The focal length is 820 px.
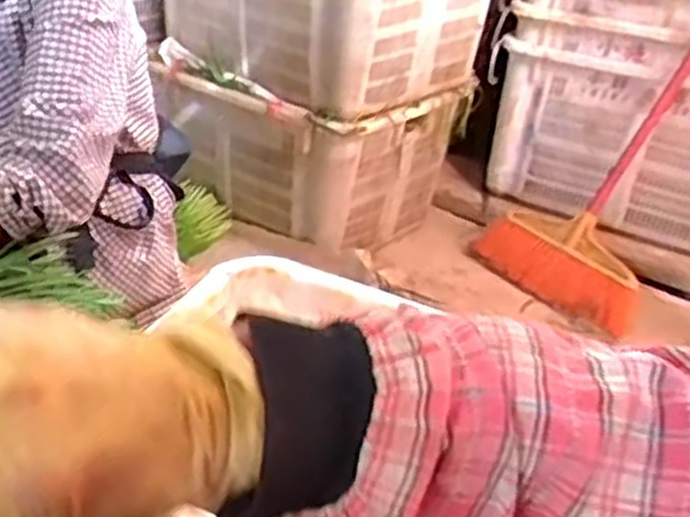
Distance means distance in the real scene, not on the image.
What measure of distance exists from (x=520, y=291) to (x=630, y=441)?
143.0cm

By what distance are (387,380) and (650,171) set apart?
5.265 ft

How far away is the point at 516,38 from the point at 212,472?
1.690 metres

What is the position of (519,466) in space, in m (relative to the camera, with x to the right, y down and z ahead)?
(0.056, 0.070, 0.289)

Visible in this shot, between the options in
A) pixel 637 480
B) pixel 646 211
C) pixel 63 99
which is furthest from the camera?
pixel 646 211

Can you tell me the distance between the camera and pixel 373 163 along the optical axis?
1.633 m

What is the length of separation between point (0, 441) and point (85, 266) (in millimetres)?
855

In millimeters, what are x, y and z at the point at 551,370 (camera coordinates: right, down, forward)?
(69, 40, 306)

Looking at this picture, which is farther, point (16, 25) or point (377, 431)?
point (16, 25)

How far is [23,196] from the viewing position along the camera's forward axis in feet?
2.549

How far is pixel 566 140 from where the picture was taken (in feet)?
6.012

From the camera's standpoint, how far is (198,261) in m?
1.673

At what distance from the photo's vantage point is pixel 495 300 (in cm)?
170.9

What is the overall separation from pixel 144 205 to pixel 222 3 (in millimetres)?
683

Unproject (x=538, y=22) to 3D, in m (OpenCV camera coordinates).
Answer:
(0.360, -0.458, 1.775)

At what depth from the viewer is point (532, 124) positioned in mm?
1879

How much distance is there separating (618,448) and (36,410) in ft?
0.647

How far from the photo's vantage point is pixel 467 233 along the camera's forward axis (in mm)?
1893

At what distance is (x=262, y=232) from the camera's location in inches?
67.50

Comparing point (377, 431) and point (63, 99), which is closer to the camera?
point (377, 431)

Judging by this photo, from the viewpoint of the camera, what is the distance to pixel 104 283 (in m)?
1.061

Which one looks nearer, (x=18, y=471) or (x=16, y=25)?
(x=18, y=471)

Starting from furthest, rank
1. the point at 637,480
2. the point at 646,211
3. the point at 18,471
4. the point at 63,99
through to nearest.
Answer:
1. the point at 646,211
2. the point at 63,99
3. the point at 637,480
4. the point at 18,471
